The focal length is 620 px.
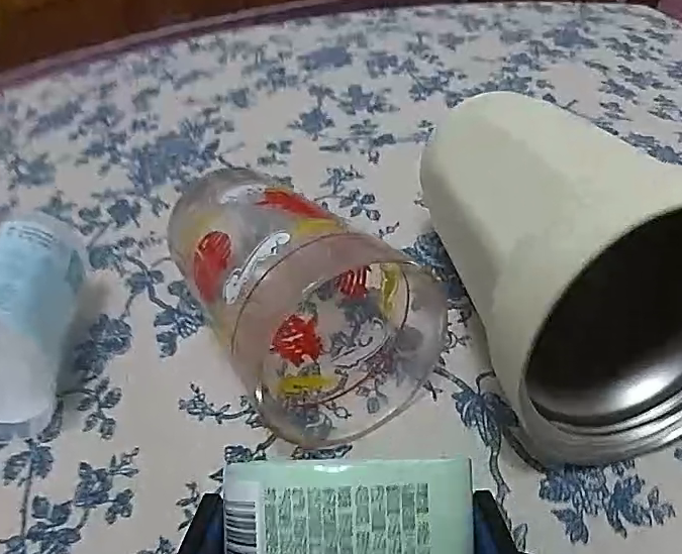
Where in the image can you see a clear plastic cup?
[3,325]

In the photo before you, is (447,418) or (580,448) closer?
(580,448)

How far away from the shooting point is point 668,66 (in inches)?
18.68

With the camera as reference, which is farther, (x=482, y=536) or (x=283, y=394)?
(x=283, y=394)

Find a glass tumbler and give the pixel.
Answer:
(314, 314)

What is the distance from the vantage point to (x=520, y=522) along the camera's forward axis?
16.6 centimetres

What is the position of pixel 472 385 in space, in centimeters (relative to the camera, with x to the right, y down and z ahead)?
(4.6, 3.7, 21.0)

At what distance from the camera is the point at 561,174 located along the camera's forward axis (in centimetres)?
16.7

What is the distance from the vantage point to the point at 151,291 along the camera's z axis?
0.889ft

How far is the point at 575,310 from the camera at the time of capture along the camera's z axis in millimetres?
184

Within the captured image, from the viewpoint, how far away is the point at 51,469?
7.69 inches

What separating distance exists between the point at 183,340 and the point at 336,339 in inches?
2.52

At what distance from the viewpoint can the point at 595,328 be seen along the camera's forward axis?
186 millimetres

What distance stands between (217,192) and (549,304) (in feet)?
0.430

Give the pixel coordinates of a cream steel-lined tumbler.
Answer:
(593, 284)

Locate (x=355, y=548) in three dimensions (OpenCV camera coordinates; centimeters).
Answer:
(0.2, 4.3, 9.2)

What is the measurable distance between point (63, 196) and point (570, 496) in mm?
328

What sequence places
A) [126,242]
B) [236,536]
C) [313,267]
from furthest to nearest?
[126,242] > [313,267] > [236,536]

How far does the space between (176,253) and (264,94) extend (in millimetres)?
257

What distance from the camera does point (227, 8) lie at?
1.179m
